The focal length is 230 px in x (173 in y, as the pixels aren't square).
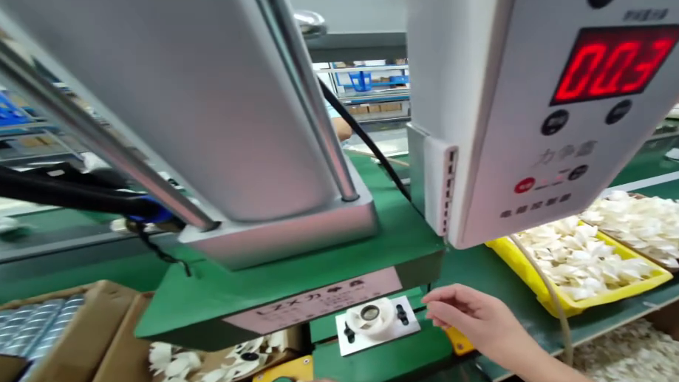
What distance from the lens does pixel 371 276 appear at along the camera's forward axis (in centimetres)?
9.8

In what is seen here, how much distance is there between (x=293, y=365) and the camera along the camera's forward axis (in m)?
0.283

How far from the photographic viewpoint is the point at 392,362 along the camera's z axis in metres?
0.244

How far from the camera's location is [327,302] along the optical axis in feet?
0.346

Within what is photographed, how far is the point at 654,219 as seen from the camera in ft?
0.895

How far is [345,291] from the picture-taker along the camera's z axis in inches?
4.02

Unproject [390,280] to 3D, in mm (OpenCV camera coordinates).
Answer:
(23, 56, 104)

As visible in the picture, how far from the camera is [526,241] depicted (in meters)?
0.356

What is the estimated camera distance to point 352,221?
0.359ft

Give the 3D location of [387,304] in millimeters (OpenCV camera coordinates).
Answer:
(55, 185, 264)

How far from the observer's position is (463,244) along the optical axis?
0.096 m

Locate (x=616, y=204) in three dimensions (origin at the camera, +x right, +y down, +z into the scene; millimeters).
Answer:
(545, 29, 330)
